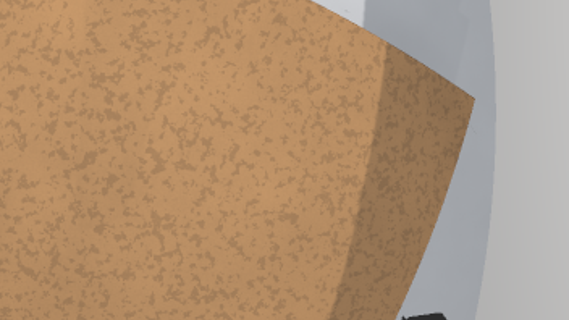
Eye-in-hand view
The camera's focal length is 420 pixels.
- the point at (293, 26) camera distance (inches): 6.0
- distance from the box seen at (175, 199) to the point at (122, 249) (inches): 1.0
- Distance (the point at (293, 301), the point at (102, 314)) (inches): 2.9
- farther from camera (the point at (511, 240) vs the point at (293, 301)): point at (511, 240)
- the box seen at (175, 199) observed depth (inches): 5.6
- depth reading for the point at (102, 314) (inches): 5.4
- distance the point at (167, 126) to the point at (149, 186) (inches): 0.9
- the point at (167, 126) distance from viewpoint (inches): 5.5
